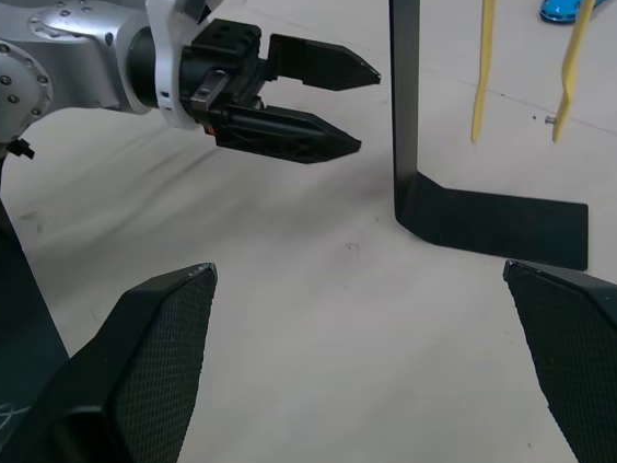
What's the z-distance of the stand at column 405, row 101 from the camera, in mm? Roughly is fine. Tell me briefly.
It's 243 mm away.
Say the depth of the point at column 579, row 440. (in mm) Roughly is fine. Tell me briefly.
That's 74 mm.
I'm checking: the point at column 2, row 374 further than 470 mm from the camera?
No.
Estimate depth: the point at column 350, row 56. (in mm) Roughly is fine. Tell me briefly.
Looks like 289 mm.
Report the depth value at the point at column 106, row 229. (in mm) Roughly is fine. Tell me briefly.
Close to 371 mm.
